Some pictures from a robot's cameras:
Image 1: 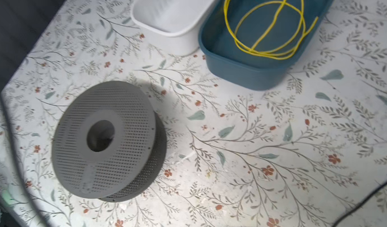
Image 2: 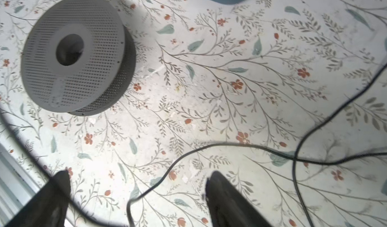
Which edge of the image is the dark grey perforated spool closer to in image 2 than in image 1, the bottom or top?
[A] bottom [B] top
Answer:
[B]
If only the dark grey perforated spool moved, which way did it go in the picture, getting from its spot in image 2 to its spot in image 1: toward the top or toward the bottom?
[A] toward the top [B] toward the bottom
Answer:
[B]
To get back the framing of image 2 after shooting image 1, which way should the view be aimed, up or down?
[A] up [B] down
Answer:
[B]
